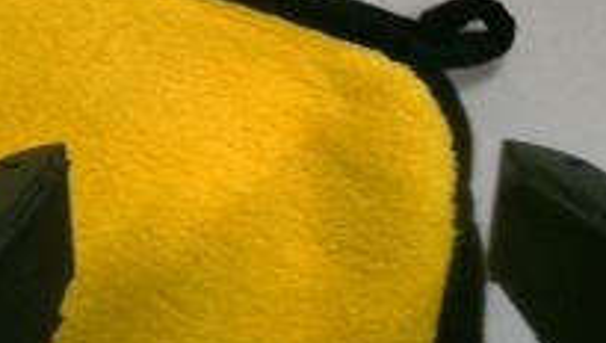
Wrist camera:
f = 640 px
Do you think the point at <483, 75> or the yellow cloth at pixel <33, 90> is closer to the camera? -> Should be the yellow cloth at pixel <33, 90>.
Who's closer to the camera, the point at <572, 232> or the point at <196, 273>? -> Going with the point at <572, 232>.
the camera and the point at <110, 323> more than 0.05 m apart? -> Yes.
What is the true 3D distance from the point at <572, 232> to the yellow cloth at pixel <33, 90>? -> Best guess: 0.111 m.
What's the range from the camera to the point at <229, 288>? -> Roughly 0.130 m.
